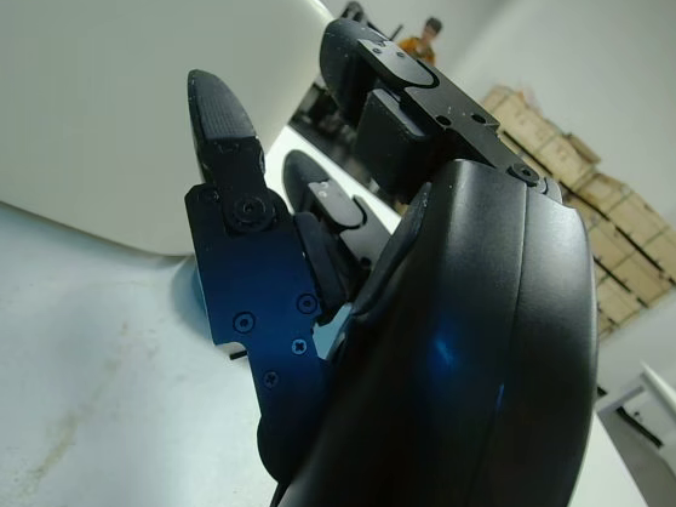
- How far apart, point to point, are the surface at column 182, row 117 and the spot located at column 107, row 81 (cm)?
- ~3.2 cm
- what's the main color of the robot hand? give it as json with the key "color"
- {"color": "black"}
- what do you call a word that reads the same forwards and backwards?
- it's called a palindrome.
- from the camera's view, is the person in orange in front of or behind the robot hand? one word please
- behind
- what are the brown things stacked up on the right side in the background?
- cardboard boxes
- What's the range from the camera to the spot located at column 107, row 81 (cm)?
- ~15.2 cm
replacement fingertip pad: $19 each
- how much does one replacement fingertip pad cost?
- $19
